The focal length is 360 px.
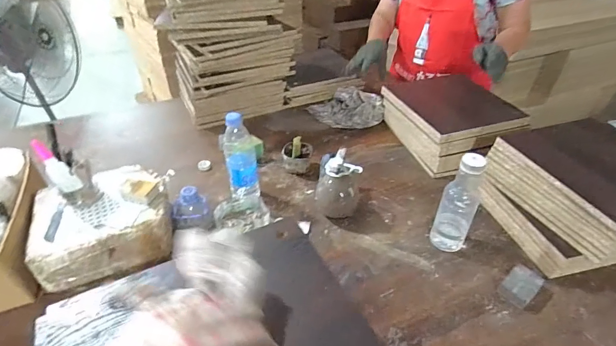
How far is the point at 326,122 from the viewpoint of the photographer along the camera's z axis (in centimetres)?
110.5

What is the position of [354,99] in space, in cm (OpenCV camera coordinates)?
(13.9, -21.9, 106.7)

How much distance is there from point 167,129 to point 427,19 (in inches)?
35.29

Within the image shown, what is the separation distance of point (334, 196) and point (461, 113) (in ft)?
1.626

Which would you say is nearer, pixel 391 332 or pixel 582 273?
pixel 391 332

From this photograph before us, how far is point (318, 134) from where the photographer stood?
105.8 cm

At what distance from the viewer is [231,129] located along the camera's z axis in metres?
0.730

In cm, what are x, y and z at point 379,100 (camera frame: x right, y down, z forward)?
(22.0, -22.1, 110.6)

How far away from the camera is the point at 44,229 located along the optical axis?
24.66 inches

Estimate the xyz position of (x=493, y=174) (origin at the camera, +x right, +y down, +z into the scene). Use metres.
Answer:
(0.407, 0.004, 0.790)

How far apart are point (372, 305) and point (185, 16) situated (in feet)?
2.606

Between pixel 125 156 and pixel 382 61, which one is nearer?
pixel 125 156

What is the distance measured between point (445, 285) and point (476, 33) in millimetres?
853

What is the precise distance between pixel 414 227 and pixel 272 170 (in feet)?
1.217

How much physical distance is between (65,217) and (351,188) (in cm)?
53.6

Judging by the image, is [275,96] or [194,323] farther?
[275,96]

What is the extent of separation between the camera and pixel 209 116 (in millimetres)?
1049

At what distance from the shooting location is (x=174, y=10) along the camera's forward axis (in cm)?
89.1

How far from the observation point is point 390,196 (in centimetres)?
86.1

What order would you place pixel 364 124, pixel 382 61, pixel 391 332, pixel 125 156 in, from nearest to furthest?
pixel 391 332 → pixel 125 156 → pixel 364 124 → pixel 382 61

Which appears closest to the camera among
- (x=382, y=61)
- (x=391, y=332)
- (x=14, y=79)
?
(x=391, y=332)

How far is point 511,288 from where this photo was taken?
63.6 centimetres

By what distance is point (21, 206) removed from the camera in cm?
65.3
